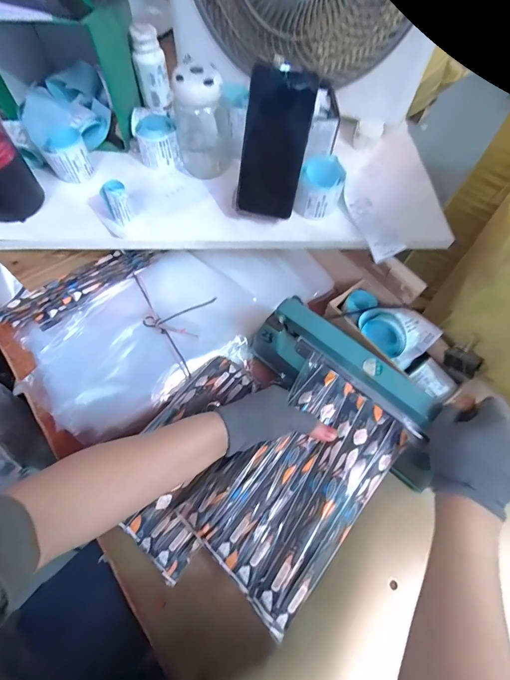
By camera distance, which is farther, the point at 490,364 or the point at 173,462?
the point at 490,364

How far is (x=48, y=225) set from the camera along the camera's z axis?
18.51 inches

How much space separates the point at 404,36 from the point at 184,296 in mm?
467

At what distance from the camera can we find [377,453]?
36.7 centimetres

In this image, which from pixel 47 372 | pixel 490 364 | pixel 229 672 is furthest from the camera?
pixel 47 372

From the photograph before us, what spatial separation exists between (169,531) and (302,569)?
15.5 cm

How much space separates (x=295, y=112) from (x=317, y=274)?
226 millimetres

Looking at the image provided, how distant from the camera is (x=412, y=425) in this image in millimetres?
389

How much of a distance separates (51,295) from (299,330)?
1.302 feet

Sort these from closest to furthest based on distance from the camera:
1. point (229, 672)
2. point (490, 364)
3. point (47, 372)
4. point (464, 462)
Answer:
point (464, 462)
point (229, 672)
point (490, 364)
point (47, 372)

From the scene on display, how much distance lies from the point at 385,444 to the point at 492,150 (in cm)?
79.3

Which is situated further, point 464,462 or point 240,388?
point 240,388

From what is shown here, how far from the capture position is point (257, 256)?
0.524m

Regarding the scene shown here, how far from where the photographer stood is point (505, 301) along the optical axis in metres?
0.397

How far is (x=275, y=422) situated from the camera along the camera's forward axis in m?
0.363

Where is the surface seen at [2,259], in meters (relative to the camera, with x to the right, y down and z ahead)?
(-0.364, -0.116, 0.476)

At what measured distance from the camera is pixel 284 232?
0.481 metres

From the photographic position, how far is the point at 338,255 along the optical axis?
52.0 cm

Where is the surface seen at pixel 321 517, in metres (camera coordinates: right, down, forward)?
(0.066, 0.178, 0.332)

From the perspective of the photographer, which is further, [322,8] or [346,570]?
[346,570]

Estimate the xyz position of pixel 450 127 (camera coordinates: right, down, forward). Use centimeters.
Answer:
(87.7, -95.0, 148.0)

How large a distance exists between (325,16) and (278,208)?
0.856ft

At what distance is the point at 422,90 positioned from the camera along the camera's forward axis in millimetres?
1358
